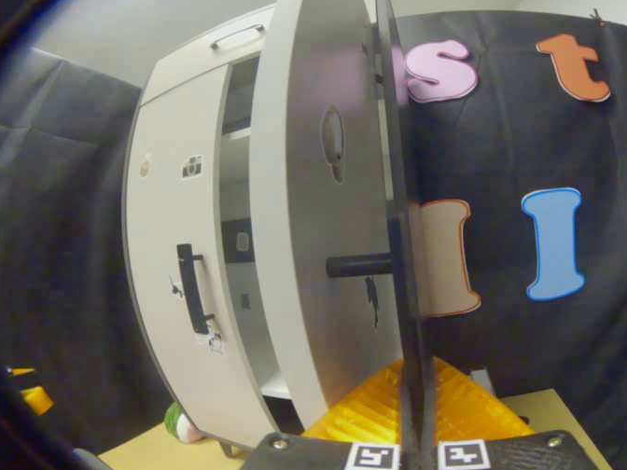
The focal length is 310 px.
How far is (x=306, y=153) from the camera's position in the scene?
0.386 ft

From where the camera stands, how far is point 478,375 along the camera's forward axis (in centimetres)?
46.3

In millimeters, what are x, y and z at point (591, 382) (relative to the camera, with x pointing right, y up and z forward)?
(742, -515, 472)

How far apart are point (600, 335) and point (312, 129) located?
2.886ft

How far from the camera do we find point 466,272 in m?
0.610

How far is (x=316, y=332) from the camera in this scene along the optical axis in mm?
107

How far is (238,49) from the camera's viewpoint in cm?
42.2

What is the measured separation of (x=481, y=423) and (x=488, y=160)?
679mm

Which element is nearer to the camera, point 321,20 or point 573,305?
point 321,20

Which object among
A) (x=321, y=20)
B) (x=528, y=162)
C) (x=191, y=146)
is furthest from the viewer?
(x=528, y=162)

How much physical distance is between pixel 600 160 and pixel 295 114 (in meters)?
0.777

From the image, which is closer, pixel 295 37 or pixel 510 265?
pixel 295 37

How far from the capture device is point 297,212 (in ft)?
0.351

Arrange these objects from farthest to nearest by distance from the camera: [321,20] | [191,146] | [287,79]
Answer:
[191,146] > [321,20] > [287,79]

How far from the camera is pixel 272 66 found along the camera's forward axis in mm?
105

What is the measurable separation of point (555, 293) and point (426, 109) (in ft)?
2.030

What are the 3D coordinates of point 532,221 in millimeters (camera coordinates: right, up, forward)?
(493, 37, 544)

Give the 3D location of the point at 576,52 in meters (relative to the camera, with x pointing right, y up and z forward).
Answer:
(0.660, 0.617, 0.435)

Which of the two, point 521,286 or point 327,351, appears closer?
point 327,351

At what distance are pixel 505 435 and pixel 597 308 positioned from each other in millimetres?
774

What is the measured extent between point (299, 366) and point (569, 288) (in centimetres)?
73.7

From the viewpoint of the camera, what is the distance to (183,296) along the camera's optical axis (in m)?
0.452

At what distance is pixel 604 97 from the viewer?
41.5cm
